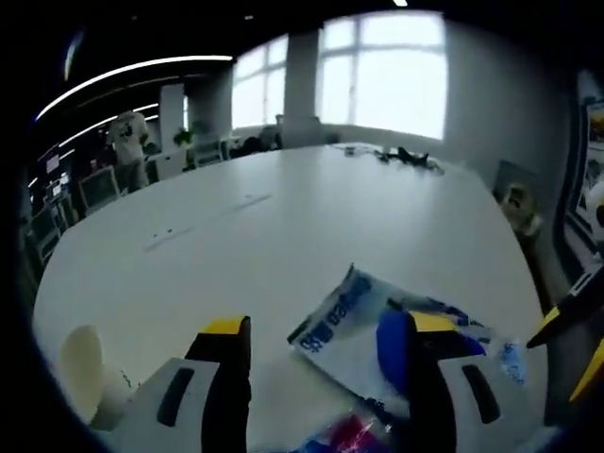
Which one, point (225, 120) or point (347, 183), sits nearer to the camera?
point (347, 183)

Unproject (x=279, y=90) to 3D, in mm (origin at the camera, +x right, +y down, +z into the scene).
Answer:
(-676, -2255, 2547)

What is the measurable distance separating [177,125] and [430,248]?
222.96 inches

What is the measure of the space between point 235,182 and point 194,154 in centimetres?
270.2

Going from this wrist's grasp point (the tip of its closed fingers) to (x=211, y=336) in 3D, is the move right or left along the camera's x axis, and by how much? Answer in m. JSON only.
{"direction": "left", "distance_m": 0.051}

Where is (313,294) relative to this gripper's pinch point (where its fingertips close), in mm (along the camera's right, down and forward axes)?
(-6, 14, 76)

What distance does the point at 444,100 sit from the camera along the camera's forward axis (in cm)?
145.3

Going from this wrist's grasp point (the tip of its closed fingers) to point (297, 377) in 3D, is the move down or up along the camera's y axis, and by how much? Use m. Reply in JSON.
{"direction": "down", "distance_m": 0.059}

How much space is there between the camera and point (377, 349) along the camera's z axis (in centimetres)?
13.5

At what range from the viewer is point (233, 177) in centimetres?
58.2

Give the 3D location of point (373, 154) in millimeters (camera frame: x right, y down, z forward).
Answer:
(296, -453, 1080)

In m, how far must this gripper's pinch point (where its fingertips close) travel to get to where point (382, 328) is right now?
0.07

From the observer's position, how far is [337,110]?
222.1cm

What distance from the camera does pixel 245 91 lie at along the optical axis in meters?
2.91

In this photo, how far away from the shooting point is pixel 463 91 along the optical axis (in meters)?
1.25

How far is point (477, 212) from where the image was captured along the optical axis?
0.42 metres

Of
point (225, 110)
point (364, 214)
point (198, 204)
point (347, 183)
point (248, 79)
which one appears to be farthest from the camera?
point (225, 110)

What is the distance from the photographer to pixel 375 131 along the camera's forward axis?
82.03 inches

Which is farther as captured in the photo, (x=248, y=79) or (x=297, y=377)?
(x=248, y=79)

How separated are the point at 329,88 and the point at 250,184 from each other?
238.8 cm

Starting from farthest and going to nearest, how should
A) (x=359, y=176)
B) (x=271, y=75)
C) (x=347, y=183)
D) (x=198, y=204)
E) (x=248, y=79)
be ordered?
(x=248, y=79)
(x=271, y=75)
(x=359, y=176)
(x=347, y=183)
(x=198, y=204)

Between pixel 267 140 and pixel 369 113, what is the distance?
1391mm

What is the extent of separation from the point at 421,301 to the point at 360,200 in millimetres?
289

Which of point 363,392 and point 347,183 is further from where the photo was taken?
point 347,183

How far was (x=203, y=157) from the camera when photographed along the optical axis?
8.285 feet

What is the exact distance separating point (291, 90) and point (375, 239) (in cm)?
305.7

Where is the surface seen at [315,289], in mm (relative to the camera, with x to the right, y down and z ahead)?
(-7, 60, 207)
